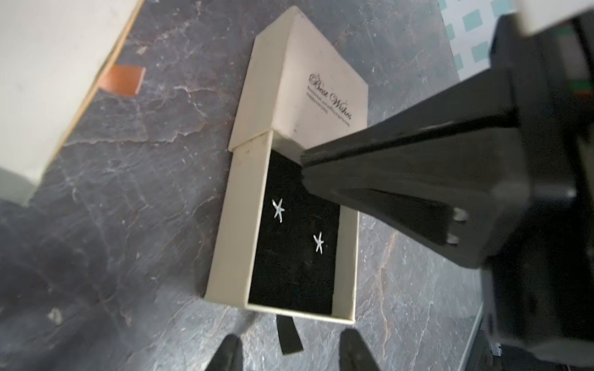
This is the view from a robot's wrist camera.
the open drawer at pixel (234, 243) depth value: 13.5 centimeters.
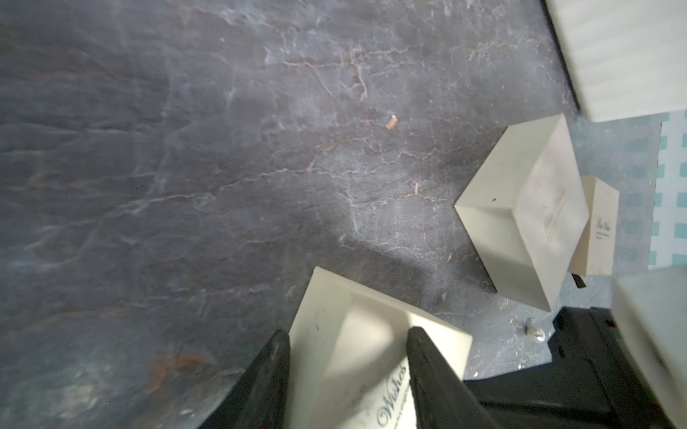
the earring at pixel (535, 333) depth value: 23.4 centimeters.
